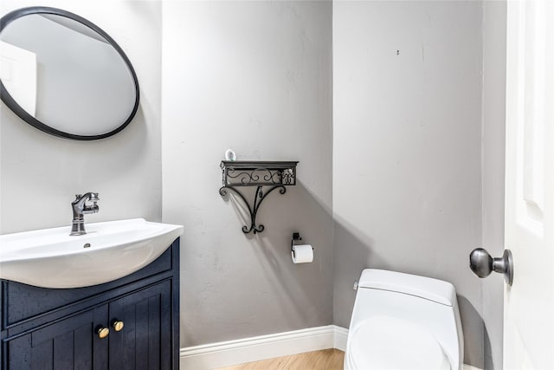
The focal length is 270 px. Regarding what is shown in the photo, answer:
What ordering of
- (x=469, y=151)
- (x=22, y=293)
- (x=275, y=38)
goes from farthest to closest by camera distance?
1. (x=275, y=38)
2. (x=469, y=151)
3. (x=22, y=293)

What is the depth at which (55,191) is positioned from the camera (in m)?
1.08

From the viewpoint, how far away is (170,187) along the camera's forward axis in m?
1.43

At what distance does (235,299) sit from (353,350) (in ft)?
2.36

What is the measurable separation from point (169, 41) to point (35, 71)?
628 mm

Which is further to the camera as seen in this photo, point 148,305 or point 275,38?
point 275,38

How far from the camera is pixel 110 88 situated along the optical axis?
124 centimetres

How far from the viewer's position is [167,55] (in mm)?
1433

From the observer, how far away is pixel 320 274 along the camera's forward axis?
1674 mm

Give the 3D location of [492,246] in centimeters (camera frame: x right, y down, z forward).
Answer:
(94, 27, 118)

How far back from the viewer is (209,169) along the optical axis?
4.85 ft

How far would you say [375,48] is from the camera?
156cm

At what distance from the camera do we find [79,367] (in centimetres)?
86

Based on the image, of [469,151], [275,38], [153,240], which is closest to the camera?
[153,240]

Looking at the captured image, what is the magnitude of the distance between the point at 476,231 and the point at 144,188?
1676 millimetres

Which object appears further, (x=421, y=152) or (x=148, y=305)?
(x=421, y=152)

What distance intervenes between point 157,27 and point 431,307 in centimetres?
191

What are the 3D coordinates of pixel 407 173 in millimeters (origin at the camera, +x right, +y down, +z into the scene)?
(719, -62, 1485)

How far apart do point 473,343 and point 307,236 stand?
0.97 meters

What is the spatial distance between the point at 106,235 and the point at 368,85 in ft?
4.99

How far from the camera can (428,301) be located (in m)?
1.21

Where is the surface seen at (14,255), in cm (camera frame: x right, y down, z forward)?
(-74, 20, 76)

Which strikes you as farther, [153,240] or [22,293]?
[153,240]
